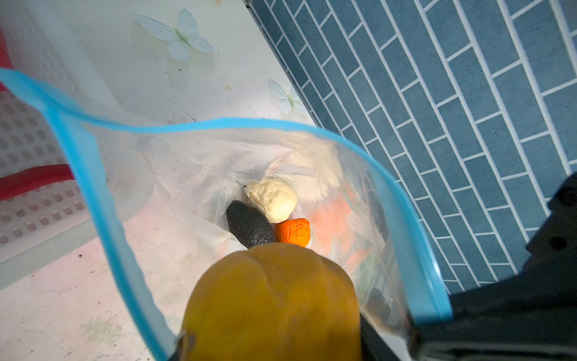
closer: the surface at [44, 22] or the surface at [346, 33]: surface at [44, 22]
depth difference (the surface at [180, 67] farther than the surface at [360, 334]) (millimeters): 267
distance between the surface at [314, 53] and the surface at [343, 45] (millimeters): 77
